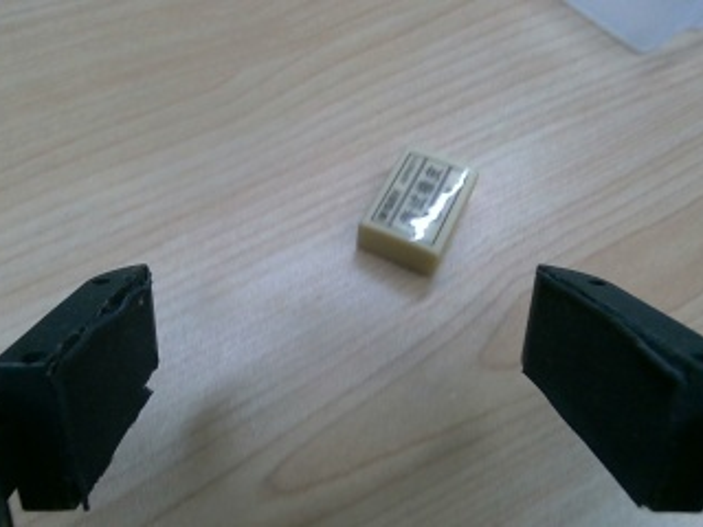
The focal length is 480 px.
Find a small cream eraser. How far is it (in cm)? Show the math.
Position in the image: (418, 207)
Edge pixels: (393, 260), (436, 159)
Apparent size = √((436 - 393)² + (260 - 159)²) = 110 px
Physical size ≈ 3.2 cm
Depth = focal length · physical size / apparent size = 480 · 3.2 / 110 = 14.0 cm
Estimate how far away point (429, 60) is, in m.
0.18
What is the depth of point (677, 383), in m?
0.06
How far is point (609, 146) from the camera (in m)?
0.15
